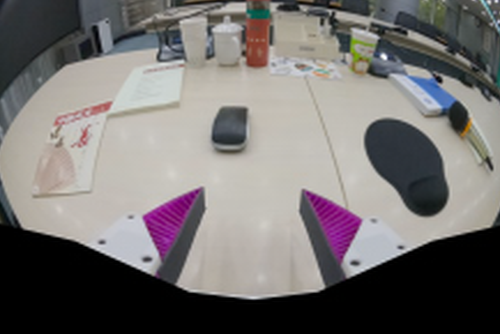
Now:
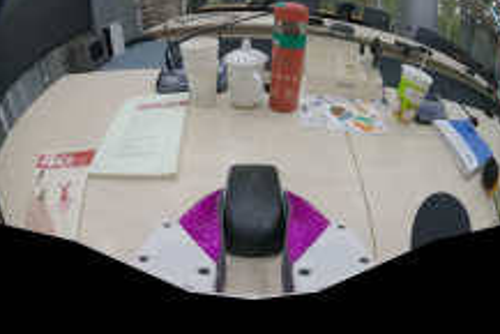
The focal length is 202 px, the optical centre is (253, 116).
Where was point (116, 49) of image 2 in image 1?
[104, 46]
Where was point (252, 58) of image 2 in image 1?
[231, 28]
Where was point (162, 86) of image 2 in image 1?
[162, 56]
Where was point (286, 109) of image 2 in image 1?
[259, 64]
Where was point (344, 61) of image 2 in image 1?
[307, 31]
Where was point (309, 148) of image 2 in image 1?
[275, 86]
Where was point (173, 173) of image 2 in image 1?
[177, 102]
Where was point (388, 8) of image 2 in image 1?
out of view
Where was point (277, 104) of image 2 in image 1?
[252, 61]
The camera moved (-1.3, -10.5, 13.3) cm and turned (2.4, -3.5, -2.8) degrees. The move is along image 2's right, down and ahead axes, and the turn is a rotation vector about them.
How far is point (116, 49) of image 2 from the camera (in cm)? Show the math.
Same point in image 1: (104, 46)
Lens distortion: too large to triangulate
Estimated depth ≈ 343.9 cm
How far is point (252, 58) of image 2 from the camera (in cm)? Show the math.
Same point in image 1: (231, 28)
Lens distortion: too large to triangulate
Estimated depth ≈ 38.1 cm
